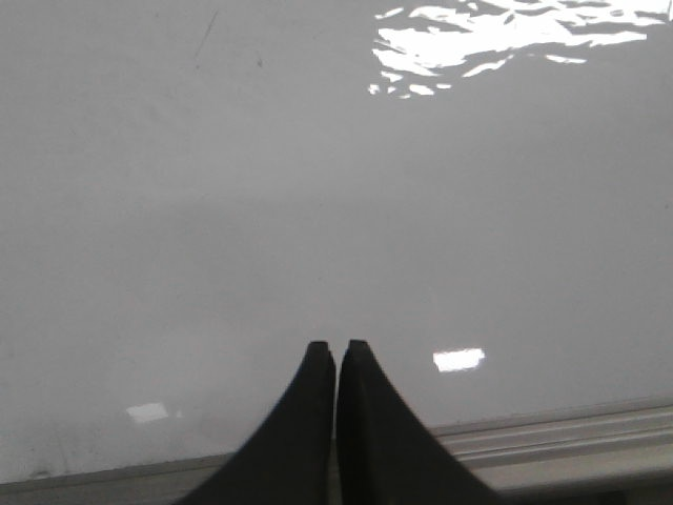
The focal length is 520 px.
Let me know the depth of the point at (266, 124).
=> 15.0cm
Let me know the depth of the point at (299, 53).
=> 15.0cm
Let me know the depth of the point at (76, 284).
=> 15.3cm
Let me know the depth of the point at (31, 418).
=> 14.9cm
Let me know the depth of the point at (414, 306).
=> 14.0cm
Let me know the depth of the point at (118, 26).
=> 15.7cm
